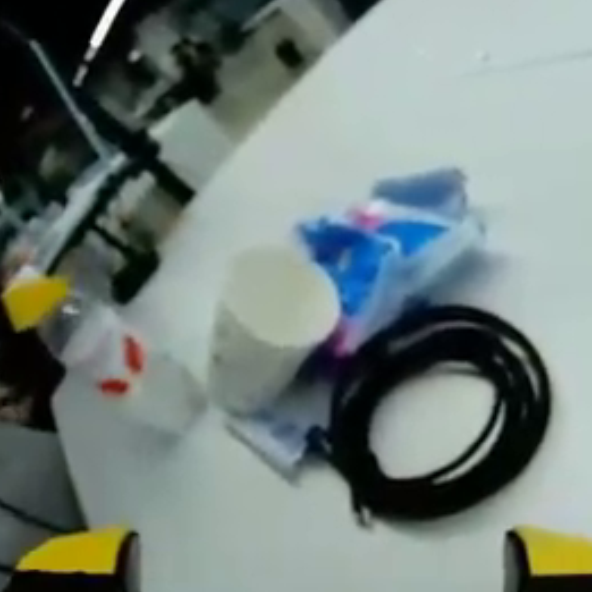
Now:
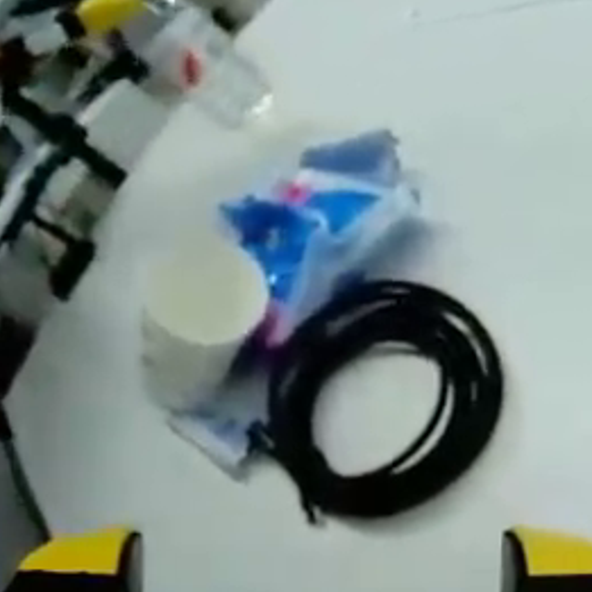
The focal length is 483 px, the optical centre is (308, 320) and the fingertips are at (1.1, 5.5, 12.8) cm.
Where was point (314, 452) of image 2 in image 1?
[368, 457]
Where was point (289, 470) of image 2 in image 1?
[342, 474]
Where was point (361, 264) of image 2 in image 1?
[427, 289]
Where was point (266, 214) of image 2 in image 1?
[339, 236]
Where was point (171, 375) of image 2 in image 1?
[238, 376]
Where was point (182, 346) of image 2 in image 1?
[257, 346]
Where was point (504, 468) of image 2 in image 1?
[547, 480]
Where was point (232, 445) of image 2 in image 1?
[289, 448]
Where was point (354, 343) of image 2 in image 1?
[415, 362]
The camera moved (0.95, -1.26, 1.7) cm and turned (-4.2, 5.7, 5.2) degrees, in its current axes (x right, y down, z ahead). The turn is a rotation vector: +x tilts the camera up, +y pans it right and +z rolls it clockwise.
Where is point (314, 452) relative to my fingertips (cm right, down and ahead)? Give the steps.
Same point in image 1: (368, 457)
Lens distortion: small
With the camera's turn undone = (368, 457) rotated by (4.2, -5.7, -5.2) degrees = (329, 415)
Disparity in y = 415 − 452 = -37 px
Pixels from centre = 415 − 320 = 95 px
Depth = (focal length × move down − pixels from centre × move ahead) / disparity = (483 × (-1.26) − 95 × 1.7) / (-37) = (-608.58 − 161.5) / (-37) = -770.08 / (-37) = 20.8 cm
Right of the camera ≈ 0.3 cm
Down from the camera ≈ 5.9 cm
Offset = (right, down, depth) − fingertips = (0.3, 5.9, 20.8) − (1.1, 5.5, 12.8) = (-0.8, 0.4, 8.0) cm
Would the fingertips close on that exact spot? no
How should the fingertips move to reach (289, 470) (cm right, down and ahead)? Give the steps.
Same point in image 1: (342, 474)
Lens distortion: small
With the camera's turn undone = (342, 474) rotated by (4.2, -5.7, -5.2) degrees = (306, 434)
Disparity in y = 434 − 470 = -36 px
Pixels from centre = 434 − 320 = 114 px
Depth = (focal length × move down − pixels from centre × move ahead) / disparity = (483 × (-1.26) − 114 × 1.7) / (-36) = (-608.58 − 193.8) / (-36) = -802.38 / (-36) = 22.3 cm
Right of the camera ≈ -0.9 cm
Down from the camera ≈ 7.2 cm
Offset = (right, down, depth) − fingertips = (-0.9, 7.2, 22.3) − (1.1, 5.5, 12.8) = (-2.0, 1.7, 9.5) cm
Would the fingertips close on that exact spot? no
